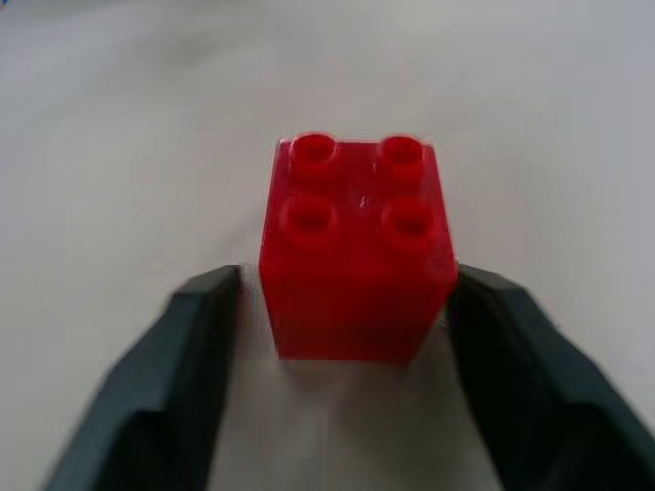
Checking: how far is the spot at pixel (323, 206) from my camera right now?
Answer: 73 mm
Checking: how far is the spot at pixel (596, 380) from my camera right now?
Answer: 62 mm
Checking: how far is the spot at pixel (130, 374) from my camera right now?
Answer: 63 mm
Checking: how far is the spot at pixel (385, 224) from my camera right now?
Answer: 72 mm
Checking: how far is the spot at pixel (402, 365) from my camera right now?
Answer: 92 mm
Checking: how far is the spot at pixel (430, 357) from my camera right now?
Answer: 93 mm
